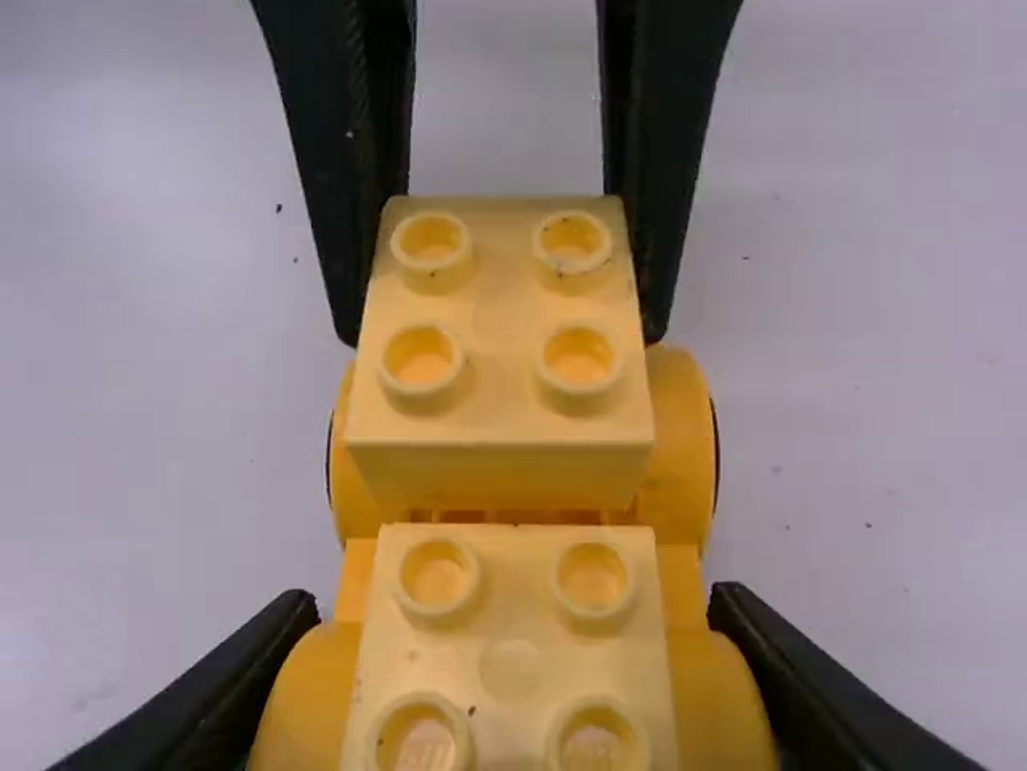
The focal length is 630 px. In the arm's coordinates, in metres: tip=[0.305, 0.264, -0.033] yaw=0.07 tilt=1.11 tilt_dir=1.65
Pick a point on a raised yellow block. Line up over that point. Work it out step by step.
Raised yellow block: pixel (501, 322)
Going straight down, the gripper lands at: (520, 623)
Offset right in the picture ≈ -0.001 m
Offset up in the picture ≈ 0.018 m
Picture right, in the arm's axes = (cos(yaw), sin(yaw)) = (cos(0.07), sin(0.07)) = (0.998, 0.070)
Picture up, in the arm's axes = (-sin(yaw), cos(yaw)) = (-0.070, 0.998)
Move = offset right × picture right + offset up × picture up = -0.001 × (0.998, 0.070) + 0.018 × (-0.070, 0.998) = (-0.002, 0.018) m
Target = tip + move = (0.305, 0.264) + (-0.002, 0.018) = (0.303, 0.282) m
Length of the move = √((-0.002)² + 0.018²) = 0.018 m
Already lined up (within 0.02 m)? 0.018 < 0.02, so yes
